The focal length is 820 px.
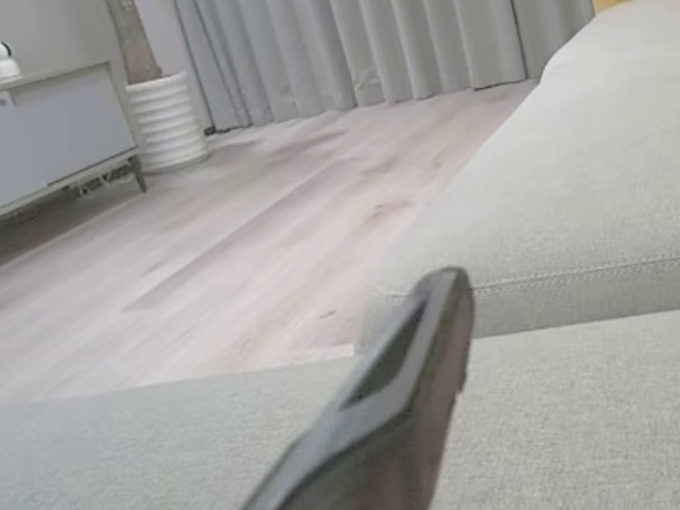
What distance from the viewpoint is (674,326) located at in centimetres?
45.5

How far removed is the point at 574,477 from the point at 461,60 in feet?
12.396

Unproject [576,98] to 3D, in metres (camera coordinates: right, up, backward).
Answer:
(0.343, 0.238, -1.203)

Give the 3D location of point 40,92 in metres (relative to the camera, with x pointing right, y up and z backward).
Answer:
(-0.912, 0.526, -3.043)

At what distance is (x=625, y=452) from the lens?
33.5 cm

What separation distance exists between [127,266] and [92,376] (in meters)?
0.750

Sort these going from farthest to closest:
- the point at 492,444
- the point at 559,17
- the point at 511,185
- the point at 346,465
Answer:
1. the point at 559,17
2. the point at 511,185
3. the point at 492,444
4. the point at 346,465

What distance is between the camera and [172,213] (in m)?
2.954

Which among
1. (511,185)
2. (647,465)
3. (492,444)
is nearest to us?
(647,465)

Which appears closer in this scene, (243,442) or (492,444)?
(492,444)

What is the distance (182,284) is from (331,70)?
90.77 inches

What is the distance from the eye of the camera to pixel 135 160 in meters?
3.493

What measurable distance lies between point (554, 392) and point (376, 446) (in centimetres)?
33.9

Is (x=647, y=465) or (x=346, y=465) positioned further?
(x=647, y=465)

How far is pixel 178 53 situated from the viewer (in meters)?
4.360

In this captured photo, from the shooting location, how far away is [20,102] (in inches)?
116.87

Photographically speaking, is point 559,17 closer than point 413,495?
No

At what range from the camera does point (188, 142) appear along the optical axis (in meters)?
3.762

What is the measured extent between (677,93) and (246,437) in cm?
80.2

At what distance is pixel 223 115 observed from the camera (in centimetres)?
452.9

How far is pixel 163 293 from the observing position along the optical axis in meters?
2.140

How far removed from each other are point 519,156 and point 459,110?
8.520 ft

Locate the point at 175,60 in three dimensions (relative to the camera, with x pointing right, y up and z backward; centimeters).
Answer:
(-74.3, 93.0, -433.4)
